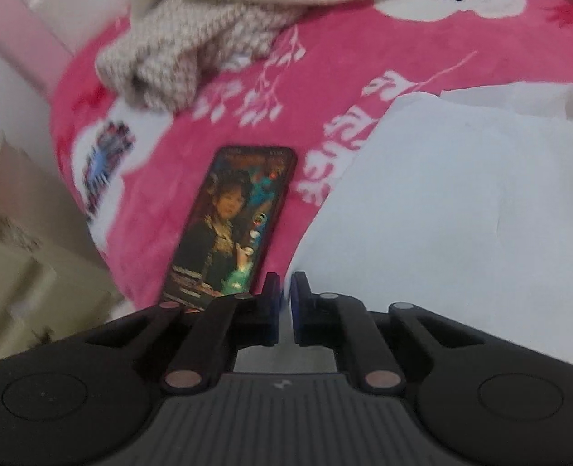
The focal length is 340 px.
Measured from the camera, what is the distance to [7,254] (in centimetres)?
49.6

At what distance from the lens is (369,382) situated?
6.1cm

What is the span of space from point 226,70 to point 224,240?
22.3 cm

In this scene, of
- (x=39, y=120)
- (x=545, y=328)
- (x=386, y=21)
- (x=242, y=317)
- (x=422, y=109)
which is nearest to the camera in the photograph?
(x=242, y=317)

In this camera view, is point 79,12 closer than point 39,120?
Yes

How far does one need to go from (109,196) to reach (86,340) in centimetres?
32.9

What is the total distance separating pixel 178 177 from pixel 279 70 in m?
0.155

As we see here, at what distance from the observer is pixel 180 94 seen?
32.3 centimetres

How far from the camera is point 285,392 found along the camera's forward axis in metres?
0.060

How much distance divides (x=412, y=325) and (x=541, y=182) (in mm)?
157

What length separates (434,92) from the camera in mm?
247

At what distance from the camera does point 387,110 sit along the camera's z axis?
0.775ft

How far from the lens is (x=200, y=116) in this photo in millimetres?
341

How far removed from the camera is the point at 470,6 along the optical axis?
0.274m

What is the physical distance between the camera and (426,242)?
169mm

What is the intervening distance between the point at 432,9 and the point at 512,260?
301mm

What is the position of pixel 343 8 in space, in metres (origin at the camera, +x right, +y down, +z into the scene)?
(0.070, -0.270, 0.340)

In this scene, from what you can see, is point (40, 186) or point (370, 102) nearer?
point (370, 102)

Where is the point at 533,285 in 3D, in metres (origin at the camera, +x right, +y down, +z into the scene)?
(0.136, 0.032, 0.149)

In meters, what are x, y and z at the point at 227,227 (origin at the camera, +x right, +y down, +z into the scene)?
(-0.046, -0.004, 0.261)

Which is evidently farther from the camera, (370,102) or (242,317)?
(370,102)

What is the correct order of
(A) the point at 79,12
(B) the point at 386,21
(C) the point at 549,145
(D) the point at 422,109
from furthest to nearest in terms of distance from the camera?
(A) the point at 79,12, (B) the point at 386,21, (D) the point at 422,109, (C) the point at 549,145

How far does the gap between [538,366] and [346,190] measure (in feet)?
0.498
